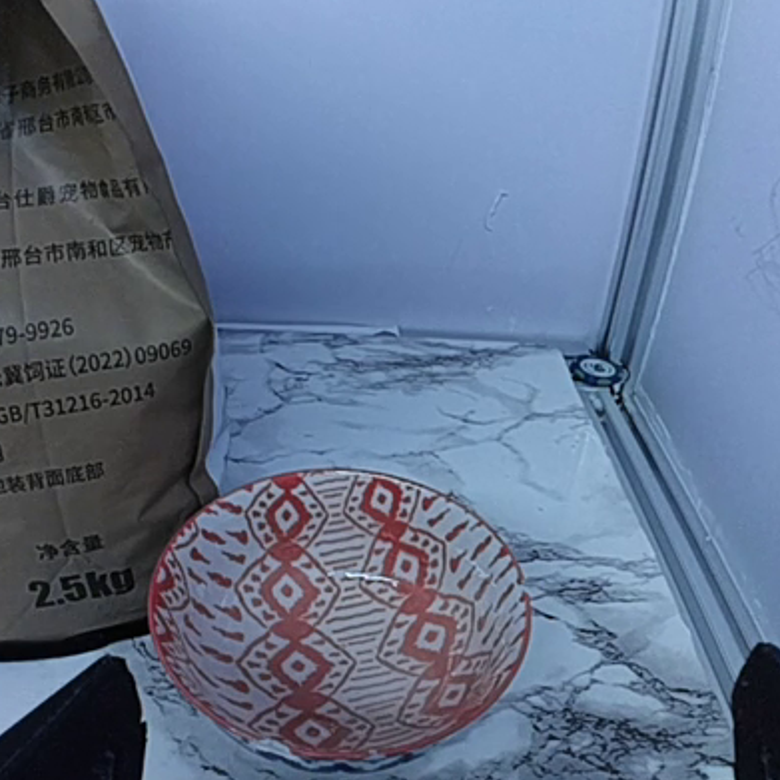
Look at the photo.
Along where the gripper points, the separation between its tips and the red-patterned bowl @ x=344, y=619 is 11.7 cm.
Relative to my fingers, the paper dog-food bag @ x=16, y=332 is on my left.
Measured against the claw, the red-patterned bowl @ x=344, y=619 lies left.
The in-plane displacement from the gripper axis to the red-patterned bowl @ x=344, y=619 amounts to 3.4 cm to the left and 11.0 cm down.
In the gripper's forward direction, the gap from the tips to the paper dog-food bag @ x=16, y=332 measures 9.4 cm.
